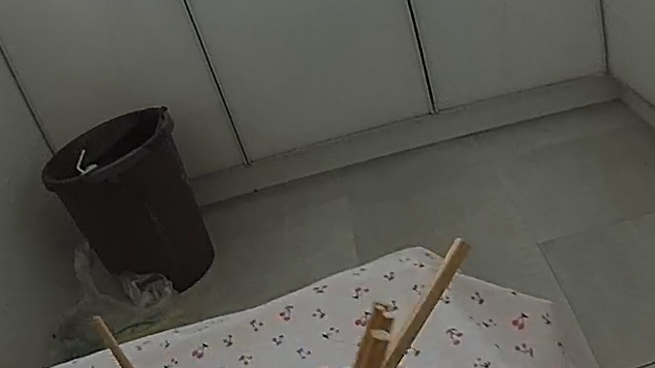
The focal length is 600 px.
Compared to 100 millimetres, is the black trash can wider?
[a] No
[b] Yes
[b] Yes
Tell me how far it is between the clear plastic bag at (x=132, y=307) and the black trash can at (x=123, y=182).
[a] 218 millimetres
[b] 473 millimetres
[a] 218 millimetres
